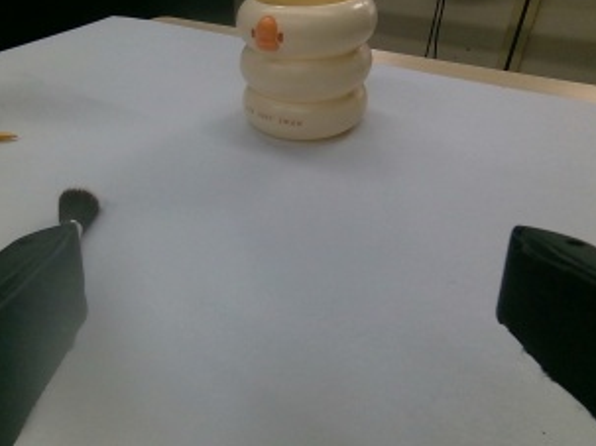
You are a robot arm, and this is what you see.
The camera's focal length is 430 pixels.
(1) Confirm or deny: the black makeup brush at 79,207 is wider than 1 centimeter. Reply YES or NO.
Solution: YES
